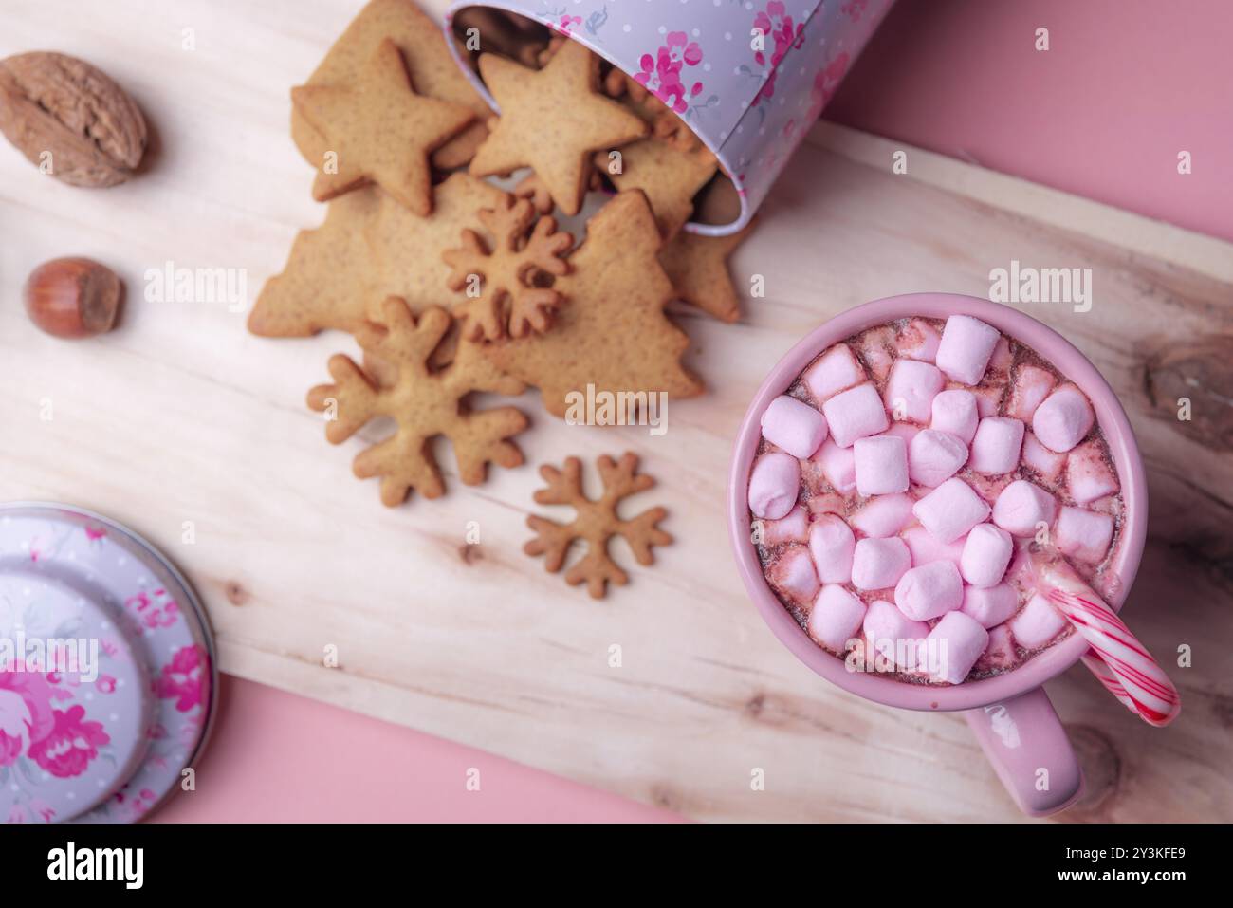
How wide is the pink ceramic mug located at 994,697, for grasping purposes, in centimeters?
Just about 7.7 cm.

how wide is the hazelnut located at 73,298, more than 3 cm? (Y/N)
N.

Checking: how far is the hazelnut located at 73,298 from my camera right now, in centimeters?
34.1 cm.

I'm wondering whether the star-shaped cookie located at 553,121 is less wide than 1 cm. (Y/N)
N.

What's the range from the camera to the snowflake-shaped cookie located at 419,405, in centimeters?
Close to 34.2 cm.

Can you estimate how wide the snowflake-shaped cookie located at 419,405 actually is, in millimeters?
49 mm, roughly.

